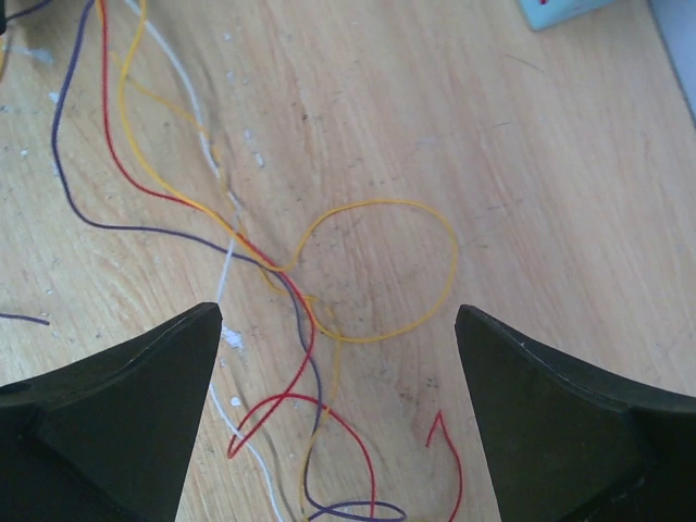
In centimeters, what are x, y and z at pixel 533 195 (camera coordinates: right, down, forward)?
(13.9, -5.2, 32.4)

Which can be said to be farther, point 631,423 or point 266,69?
point 266,69

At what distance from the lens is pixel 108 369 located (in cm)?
8.5

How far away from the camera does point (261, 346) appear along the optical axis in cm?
24.6

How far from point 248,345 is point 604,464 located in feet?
0.666

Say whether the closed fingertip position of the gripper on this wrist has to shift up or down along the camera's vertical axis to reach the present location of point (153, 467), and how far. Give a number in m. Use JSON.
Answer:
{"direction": "down", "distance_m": 0.029}

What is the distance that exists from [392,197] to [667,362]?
0.274m

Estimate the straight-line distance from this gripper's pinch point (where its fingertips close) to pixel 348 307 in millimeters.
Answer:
117

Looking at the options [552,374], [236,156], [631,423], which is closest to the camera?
[631,423]

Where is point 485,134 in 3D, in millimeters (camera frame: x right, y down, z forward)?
(100, -96, 316)

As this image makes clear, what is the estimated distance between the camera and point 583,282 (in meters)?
0.330

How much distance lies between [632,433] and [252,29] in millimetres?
287

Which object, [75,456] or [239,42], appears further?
[239,42]

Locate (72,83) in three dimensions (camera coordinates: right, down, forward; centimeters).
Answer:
(-15.1, -9.8, 22.9)

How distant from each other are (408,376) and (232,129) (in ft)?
0.615

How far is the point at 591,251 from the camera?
1.103ft

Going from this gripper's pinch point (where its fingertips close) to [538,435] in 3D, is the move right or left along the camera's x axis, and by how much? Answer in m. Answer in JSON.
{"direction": "right", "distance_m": 0.045}

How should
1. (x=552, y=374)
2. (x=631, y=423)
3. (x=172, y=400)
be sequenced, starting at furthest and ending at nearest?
(x=172, y=400)
(x=552, y=374)
(x=631, y=423)

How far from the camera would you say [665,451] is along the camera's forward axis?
5.5 centimetres

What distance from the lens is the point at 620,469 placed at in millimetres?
63

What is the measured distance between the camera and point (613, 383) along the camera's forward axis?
8.2 cm

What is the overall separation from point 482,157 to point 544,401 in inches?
10.08

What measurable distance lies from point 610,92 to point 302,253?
12.12 inches

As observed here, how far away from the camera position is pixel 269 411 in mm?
243

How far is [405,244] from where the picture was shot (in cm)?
28.3

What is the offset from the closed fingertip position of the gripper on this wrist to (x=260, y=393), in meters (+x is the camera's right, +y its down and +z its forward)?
(-0.046, 0.056, 0.094)

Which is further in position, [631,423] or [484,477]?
[484,477]
